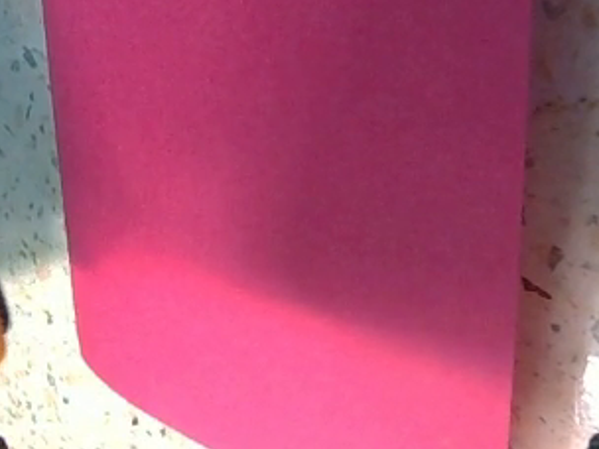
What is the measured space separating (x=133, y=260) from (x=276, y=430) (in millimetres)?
42

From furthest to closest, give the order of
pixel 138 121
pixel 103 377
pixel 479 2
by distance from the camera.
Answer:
pixel 103 377, pixel 138 121, pixel 479 2

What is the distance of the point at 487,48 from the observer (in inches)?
3.54

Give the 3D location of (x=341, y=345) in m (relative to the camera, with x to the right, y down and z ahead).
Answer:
(0.006, 0.018, 0.119)

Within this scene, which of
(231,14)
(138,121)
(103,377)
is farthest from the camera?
(103,377)

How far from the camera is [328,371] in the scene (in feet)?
0.403

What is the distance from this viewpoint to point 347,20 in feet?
0.332

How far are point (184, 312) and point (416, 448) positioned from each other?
0.050 meters

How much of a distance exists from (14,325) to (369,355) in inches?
4.36

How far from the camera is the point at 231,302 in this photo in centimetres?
13.3

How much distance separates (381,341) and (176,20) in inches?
2.34

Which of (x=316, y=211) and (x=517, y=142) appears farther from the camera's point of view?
(x=316, y=211)

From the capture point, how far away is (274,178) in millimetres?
118

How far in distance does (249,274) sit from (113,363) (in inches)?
2.12

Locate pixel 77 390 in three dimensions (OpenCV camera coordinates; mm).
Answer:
(-52, 39, 180)

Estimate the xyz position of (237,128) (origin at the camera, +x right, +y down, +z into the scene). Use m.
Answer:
(-0.010, -0.015, 0.120)

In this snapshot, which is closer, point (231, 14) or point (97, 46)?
point (231, 14)

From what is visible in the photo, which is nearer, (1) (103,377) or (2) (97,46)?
(2) (97,46)

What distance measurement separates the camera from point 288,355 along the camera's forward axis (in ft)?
0.419

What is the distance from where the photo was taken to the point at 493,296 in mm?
99

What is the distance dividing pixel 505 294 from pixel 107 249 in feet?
0.278

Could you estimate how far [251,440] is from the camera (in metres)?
0.143

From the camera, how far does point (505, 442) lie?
105 millimetres
